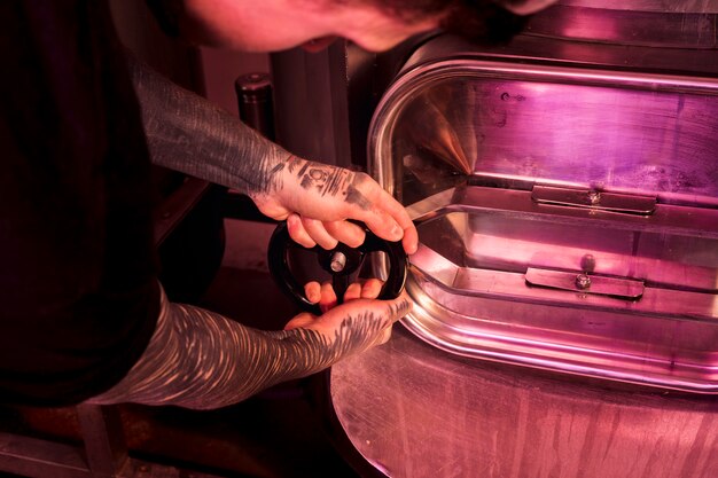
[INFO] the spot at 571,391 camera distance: 1.46 meters
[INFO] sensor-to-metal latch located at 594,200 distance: 1.38 meters
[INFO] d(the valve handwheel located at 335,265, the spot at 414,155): 0.17 meters
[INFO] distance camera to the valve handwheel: 1.38 meters
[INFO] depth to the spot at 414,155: 1.44 meters
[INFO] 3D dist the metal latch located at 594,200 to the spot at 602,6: 0.22 meters
